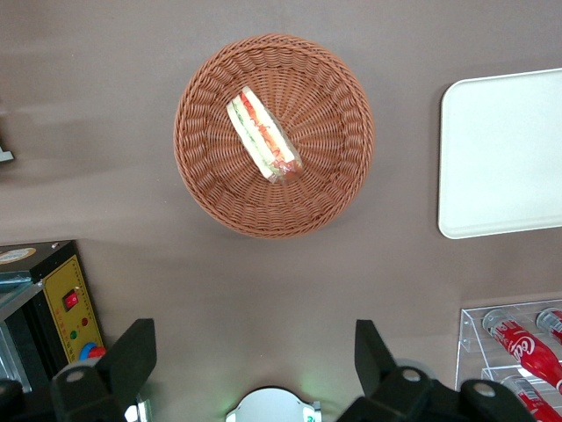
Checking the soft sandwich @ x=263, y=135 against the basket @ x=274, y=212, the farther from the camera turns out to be the basket.
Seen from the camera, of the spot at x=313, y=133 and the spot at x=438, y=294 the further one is the spot at x=438, y=294.
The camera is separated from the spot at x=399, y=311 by 25.9 inches.
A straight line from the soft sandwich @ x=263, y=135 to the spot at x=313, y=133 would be 4.4 inches long.
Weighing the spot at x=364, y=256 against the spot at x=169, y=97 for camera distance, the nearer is the spot at x=169, y=97.
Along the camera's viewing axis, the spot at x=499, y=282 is 25.3 inches out.
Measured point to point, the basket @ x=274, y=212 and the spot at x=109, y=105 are 12.1 inches apart.
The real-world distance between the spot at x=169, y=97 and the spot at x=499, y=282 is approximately 26.5 inches.
